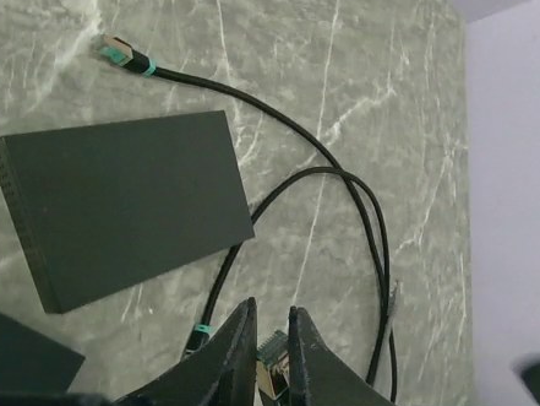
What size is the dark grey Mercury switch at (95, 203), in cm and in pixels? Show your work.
Physical span ≈ 15.8 cm
Edges: (16, 230), (235, 157)
Apparent span = √((235 - 16)² + (230 - 157)²) = 231 px
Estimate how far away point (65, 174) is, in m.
0.27
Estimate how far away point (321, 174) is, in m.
0.48
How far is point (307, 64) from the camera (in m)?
0.47
